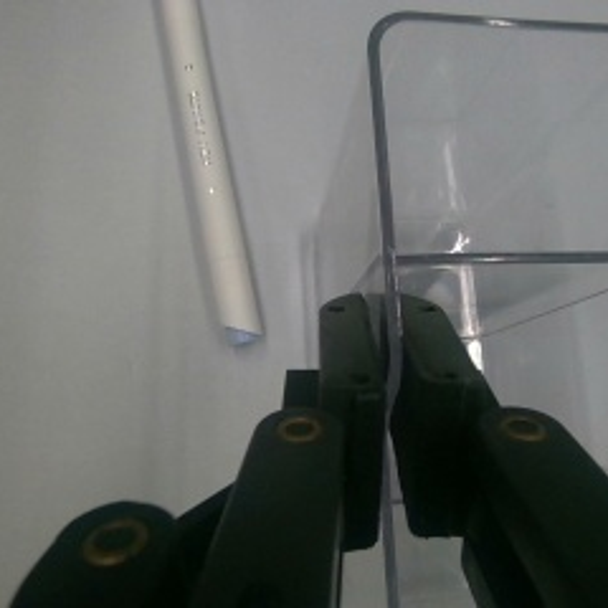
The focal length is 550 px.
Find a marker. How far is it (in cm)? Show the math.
Location: (198, 135)
Endpoints: (187, 175), (230, 167)
Size in pixels = sqrt((230 - 187)^2 + (175 - 167)^2) = 44 px
Physical size ≈ 1.5 cm
Depth = focal length * physical size / size in pixels = 550 * 1.5 / 44 = 18.8 cm
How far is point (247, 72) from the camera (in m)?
0.209
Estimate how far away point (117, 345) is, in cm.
17.9
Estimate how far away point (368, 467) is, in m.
0.074
